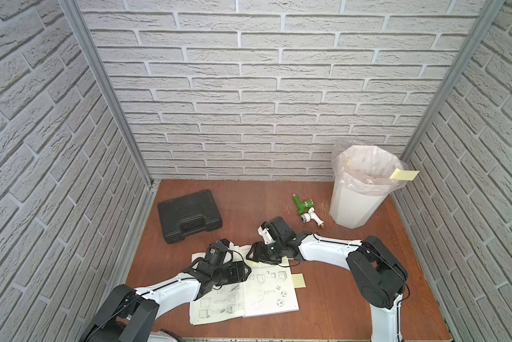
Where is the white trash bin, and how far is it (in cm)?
(359, 186), 84.5 cm
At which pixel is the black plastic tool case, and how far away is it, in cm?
(180, 217), 102.3 cm
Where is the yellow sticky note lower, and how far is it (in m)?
(298, 279), 0.909 m
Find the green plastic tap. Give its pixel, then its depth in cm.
(303, 207), 111.3 cm
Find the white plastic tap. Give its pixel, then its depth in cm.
(305, 217), 105.2 cm
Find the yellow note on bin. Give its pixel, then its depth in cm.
(399, 175), 88.3 cm
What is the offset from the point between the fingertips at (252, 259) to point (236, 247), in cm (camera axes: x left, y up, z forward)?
6.4, 3.6, 4.1
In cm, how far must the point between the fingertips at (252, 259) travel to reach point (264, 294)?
13.3
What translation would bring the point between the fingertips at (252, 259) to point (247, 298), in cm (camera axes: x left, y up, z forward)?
1.8, -11.9, -7.2
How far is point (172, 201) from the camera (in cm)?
107.0
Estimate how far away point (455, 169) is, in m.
0.858
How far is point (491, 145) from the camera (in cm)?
72.6
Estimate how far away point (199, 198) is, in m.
1.091
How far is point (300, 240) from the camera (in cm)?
71.1
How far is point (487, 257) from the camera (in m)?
0.737
